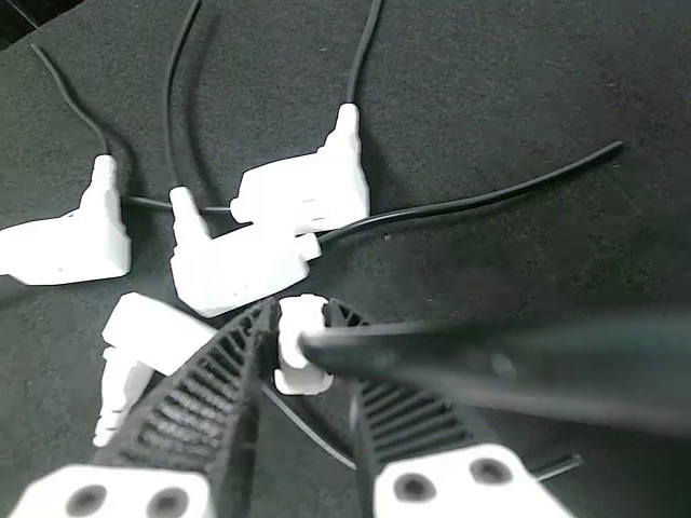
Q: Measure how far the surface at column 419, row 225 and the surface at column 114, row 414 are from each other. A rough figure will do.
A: 142 millimeters
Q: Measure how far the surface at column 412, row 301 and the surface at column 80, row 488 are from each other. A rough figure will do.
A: 138 millimeters
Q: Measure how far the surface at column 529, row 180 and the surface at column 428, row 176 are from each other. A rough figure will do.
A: 40 millimeters
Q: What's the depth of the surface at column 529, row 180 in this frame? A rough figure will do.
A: 195 millimeters
